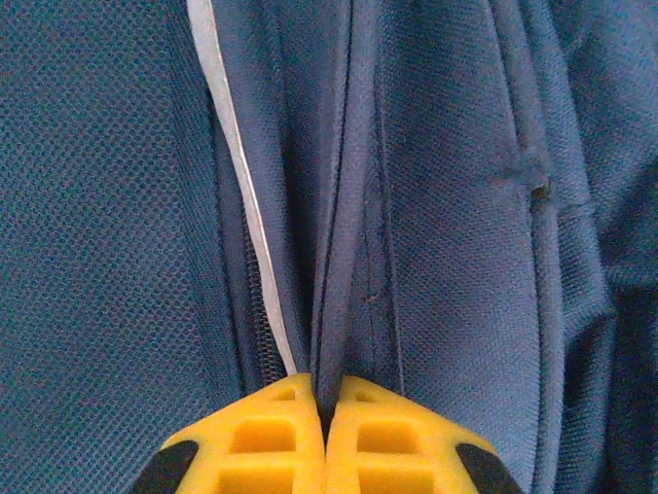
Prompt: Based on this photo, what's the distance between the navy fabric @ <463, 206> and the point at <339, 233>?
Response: About 4.3 centimetres.

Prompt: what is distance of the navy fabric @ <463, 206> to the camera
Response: About 10.4 centimetres.

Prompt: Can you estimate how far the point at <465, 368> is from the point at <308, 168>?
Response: About 6.5 centimetres.

